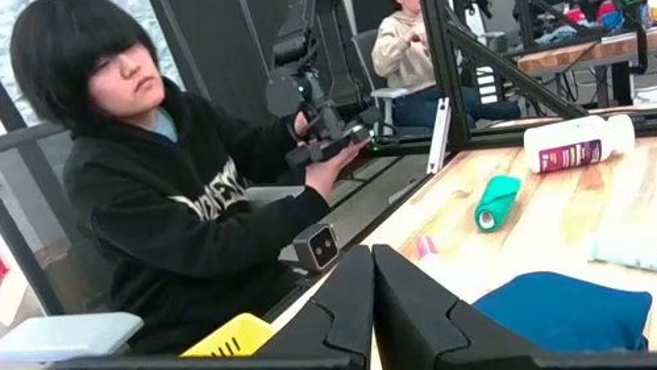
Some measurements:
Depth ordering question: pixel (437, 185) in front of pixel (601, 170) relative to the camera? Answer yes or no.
No.
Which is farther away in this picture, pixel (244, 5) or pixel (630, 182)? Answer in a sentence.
Between pixel (630, 182) and pixel (244, 5), the one that lies farther from the camera is pixel (244, 5).
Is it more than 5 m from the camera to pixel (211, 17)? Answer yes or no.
No.
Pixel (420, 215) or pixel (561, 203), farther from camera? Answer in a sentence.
For pixel (420, 215) versus pixel (561, 203), the deeper object is pixel (420, 215).
